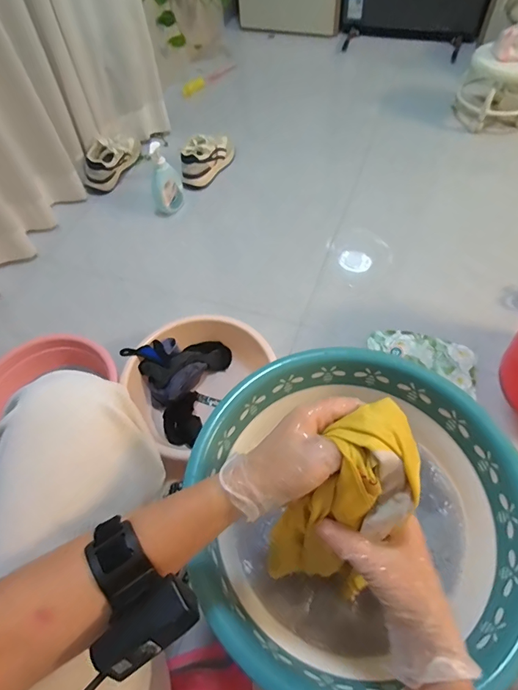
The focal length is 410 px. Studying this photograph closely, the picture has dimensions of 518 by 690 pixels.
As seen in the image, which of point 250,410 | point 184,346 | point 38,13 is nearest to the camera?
point 250,410

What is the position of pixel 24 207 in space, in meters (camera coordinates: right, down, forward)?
(-0.677, -0.398, 1.176)

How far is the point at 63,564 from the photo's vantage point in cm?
29.5

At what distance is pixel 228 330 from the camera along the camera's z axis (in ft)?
3.107

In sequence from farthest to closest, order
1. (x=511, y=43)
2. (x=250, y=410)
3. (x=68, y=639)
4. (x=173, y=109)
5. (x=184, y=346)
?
(x=173, y=109), (x=511, y=43), (x=184, y=346), (x=250, y=410), (x=68, y=639)

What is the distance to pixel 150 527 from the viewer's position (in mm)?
308

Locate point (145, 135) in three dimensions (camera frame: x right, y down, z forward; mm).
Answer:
(-406, -746, 1451)

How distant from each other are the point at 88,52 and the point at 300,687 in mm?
1639

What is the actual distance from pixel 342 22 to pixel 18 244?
177.1 centimetres

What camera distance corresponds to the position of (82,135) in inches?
51.39

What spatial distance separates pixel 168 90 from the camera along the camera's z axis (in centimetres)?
169.7

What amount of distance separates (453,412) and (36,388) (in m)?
0.467

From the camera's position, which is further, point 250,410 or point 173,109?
point 173,109

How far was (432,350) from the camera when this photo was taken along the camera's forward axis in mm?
927

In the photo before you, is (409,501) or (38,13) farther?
(38,13)

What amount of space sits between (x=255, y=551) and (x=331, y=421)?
0.265 metres

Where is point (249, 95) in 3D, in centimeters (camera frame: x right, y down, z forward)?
(-4.1, -107.6, 175.5)

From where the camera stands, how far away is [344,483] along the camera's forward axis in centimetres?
30.4

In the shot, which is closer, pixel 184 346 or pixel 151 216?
pixel 184 346

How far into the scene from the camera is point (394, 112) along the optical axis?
1719 millimetres

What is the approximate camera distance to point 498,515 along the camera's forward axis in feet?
1.483

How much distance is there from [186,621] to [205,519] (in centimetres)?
6.5

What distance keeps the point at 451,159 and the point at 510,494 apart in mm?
1674
